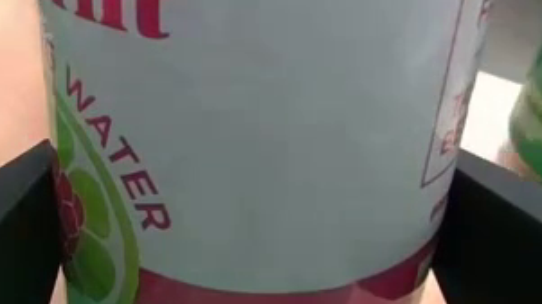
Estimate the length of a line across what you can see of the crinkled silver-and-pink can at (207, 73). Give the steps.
Real size ≈ 5.4 cm
Edges: (45, 73), (476, 73)
Size in the image = 476 − 45 = 431 px
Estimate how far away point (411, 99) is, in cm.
6.7
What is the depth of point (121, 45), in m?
0.064
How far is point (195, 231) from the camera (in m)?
0.070
